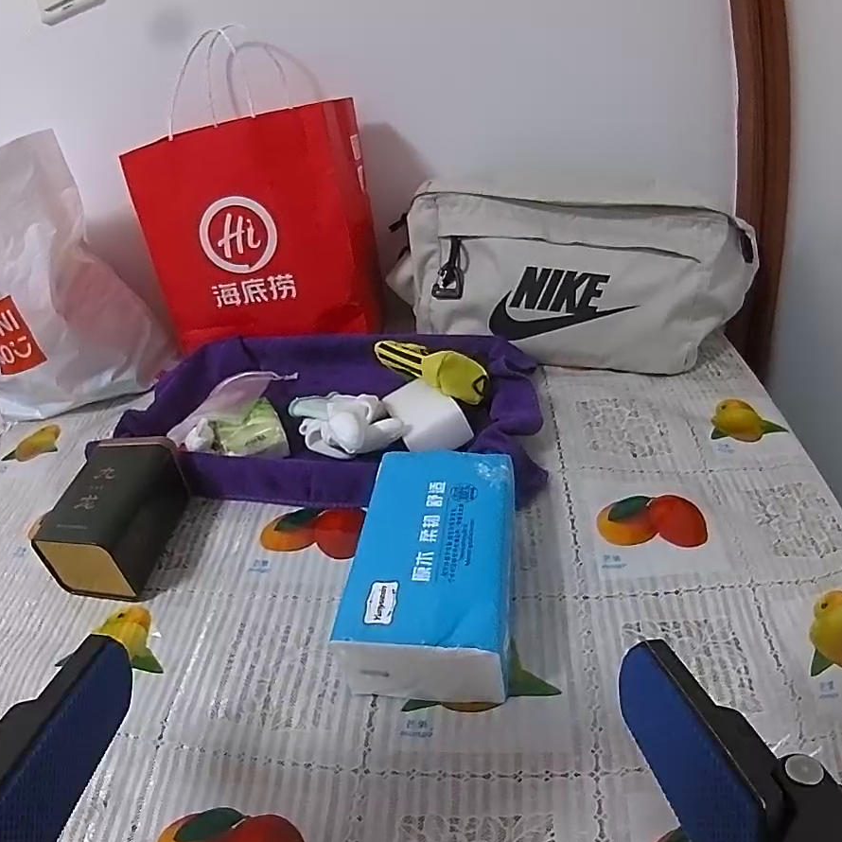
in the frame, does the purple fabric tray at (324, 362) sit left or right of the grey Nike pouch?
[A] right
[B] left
[B]
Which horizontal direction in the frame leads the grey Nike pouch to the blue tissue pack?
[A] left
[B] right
[A]
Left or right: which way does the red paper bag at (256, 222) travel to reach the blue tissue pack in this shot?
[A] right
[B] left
[A]
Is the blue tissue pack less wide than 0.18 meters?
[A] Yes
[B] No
[A]
